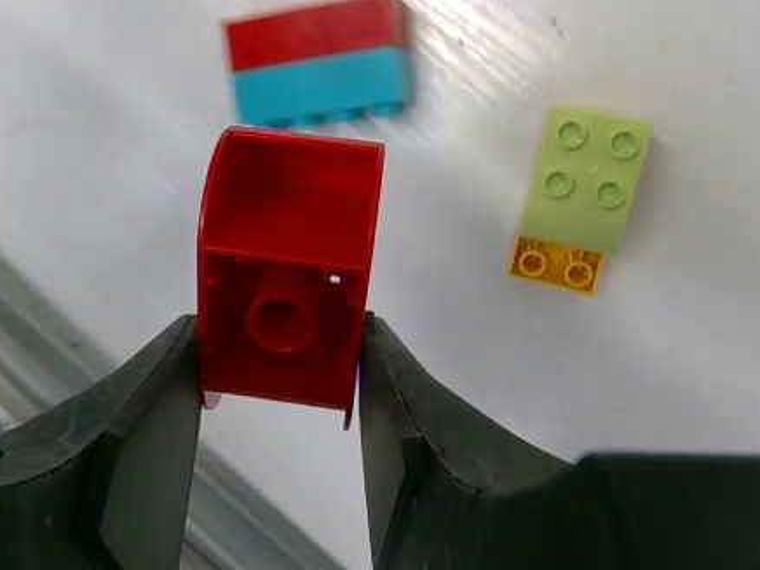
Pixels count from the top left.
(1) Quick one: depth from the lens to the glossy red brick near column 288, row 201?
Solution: It's about 13.4 cm away.
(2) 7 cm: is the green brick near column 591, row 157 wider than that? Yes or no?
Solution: no
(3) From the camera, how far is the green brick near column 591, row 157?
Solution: I'd say 22.0 cm.
